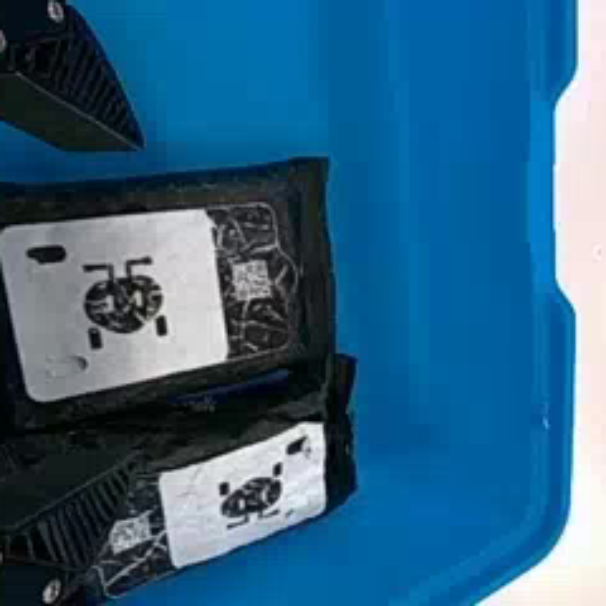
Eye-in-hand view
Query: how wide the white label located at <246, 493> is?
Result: Looks like 2.6in.
